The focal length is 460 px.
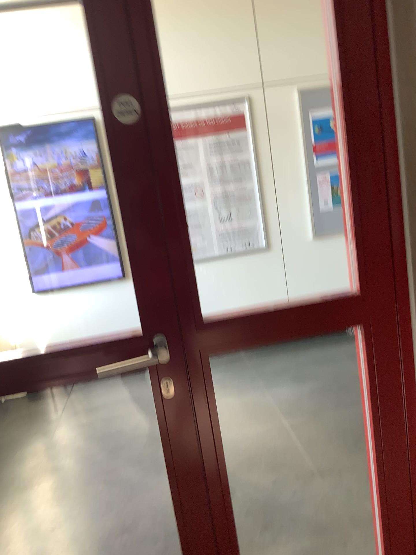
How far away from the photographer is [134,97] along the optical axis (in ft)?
3.37

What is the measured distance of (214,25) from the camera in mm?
3549

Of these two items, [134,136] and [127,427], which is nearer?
[134,136]

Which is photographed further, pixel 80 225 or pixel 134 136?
pixel 80 225

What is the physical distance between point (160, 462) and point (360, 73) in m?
2.17

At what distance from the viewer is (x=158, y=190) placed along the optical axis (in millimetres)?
1059

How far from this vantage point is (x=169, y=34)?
351 cm

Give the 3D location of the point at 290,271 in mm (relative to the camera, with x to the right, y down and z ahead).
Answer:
(702, -54, 3928)

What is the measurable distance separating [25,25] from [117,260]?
5.99 feet

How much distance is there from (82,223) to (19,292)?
0.75 m

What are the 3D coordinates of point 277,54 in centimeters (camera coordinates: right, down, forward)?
(55, -176, 364)

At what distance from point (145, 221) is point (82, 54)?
2974mm

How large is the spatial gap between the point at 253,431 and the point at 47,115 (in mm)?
2706

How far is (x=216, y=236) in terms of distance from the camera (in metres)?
3.81

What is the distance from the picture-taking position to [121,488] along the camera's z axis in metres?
2.37

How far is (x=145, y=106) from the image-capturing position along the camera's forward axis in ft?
3.38

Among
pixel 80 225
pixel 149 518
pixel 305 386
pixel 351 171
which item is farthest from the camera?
pixel 80 225

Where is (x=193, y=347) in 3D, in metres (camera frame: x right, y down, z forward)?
(-0.04, 0.17, 1.14)

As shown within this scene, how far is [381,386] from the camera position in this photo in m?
1.21

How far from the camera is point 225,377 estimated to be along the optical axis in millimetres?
3555

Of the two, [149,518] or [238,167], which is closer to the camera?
[149,518]

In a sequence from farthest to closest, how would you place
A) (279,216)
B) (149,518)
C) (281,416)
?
(279,216)
(281,416)
(149,518)

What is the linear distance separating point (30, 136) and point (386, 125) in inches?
120
